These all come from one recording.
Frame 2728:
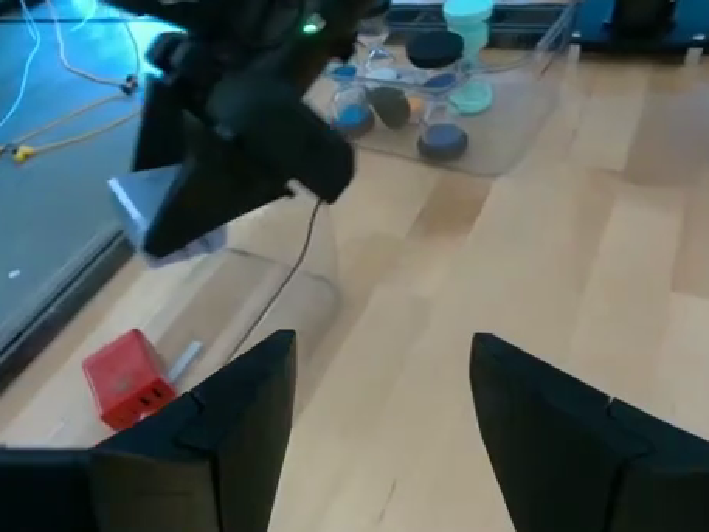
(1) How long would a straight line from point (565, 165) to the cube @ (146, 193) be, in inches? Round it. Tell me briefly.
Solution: About 13 inches.
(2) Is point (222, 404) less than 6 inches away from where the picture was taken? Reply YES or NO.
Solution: YES
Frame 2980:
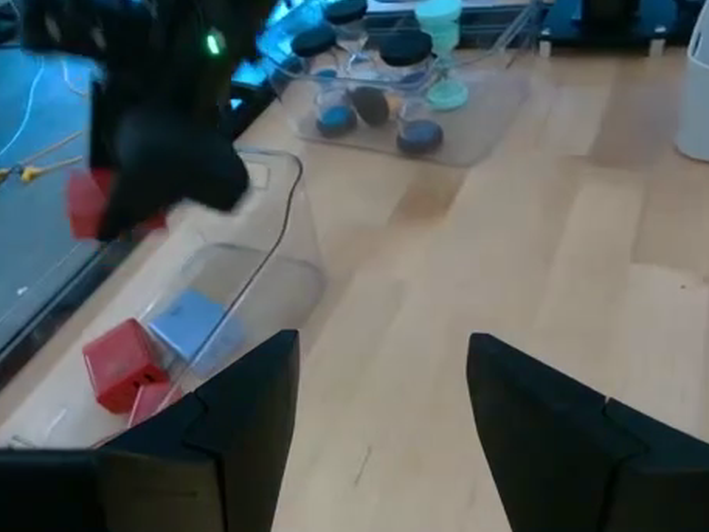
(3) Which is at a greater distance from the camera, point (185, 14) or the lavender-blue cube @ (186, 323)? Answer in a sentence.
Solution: That would be the lavender-blue cube @ (186, 323).
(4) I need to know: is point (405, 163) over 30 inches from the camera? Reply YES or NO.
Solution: NO
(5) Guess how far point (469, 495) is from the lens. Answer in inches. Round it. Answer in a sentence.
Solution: It's 11 inches away.
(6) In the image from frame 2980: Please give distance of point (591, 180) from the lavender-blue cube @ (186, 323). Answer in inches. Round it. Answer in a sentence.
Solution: It's about 14 inches.
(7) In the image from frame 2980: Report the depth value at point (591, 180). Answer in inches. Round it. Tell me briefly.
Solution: Somewhere near 17 inches.
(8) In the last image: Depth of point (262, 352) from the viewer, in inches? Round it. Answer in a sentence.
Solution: The camera is 4 inches from point (262, 352).
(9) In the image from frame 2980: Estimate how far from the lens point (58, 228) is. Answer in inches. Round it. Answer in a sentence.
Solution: I'd estimate 89 inches.
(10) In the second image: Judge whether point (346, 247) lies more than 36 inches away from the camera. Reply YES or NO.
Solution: NO
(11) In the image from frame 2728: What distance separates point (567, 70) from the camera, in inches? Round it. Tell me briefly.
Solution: 21 inches, roughly.
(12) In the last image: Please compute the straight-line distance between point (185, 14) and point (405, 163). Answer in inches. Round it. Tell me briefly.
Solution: Estimated: 11 inches.
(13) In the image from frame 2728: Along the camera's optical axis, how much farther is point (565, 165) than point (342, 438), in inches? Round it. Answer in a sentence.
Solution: That's about 5 inches.
